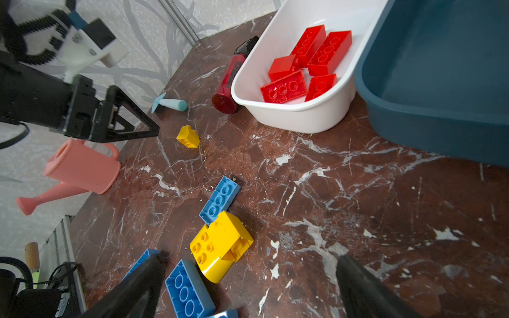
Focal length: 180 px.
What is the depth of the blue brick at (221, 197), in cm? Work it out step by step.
Physical size ≈ 6.5 cm
Opposite edges: (206, 223), (232, 181)
Size in the image = √((232 - 206)² + (223 - 181)²) = 49 px
Distance = focal length · physical size / size in the image = 180 · 6.5 / 49 = 23.9 cm
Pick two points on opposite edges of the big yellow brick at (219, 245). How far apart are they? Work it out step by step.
Physical size ≈ 5.9 cm
Opposite edges: (201, 229), (237, 261)
Size in the image = √((237 - 201)² + (261 - 229)²) = 48 px
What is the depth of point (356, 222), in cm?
16.7
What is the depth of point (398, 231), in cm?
15.0
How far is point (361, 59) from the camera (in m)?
0.164
